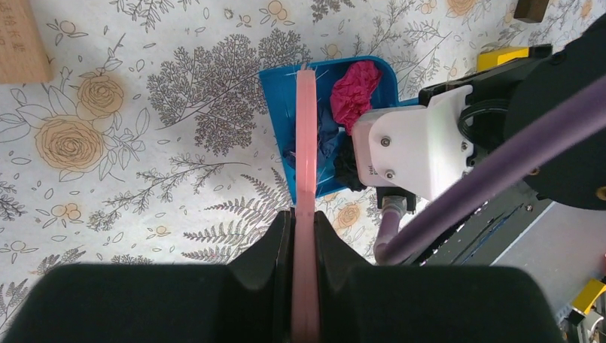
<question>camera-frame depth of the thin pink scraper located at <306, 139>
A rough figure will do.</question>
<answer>approximately 5 inches</answer>
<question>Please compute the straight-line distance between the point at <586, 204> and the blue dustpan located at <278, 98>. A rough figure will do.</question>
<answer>approximately 9 inches</answer>
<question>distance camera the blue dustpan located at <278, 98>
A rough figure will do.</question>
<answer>approximately 11 inches</answer>
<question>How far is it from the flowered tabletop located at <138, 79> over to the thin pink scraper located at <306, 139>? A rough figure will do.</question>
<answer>approximately 6 inches</answer>
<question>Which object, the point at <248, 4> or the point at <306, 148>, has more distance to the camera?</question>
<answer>the point at <248, 4></answer>
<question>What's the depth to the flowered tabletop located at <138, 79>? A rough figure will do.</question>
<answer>approximately 9 inches</answer>
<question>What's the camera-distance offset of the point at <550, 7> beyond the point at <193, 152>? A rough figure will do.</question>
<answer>approximately 4 inches</answer>
